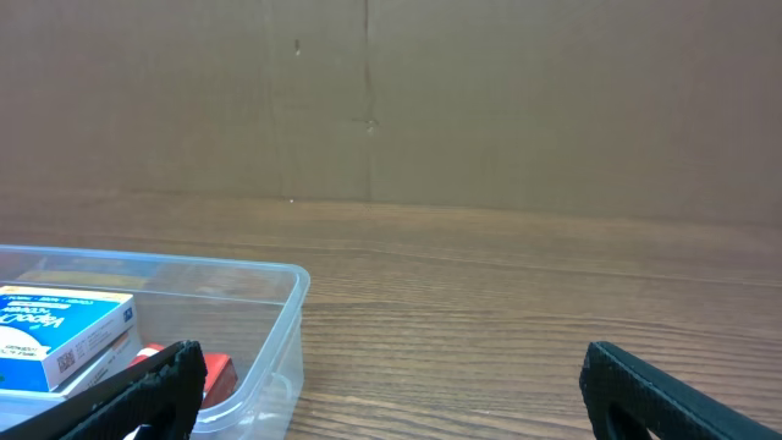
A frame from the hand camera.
forward distance from the fingertips along the tool axis to the container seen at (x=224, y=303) = 18.2 centimeters
sideways offset of the container from fingertips = left: 12.9 centimeters
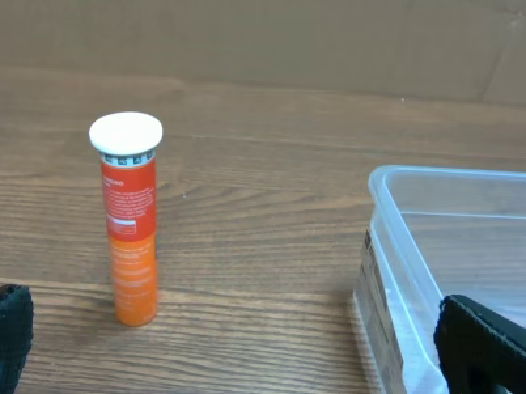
forward distance from the fingertips along the tool axis to the container seen at (x=524, y=241) = 16.9 centimeters
sideways offset of the container seen at (x=524, y=241) from fingertips = right: 20.3 centimeters
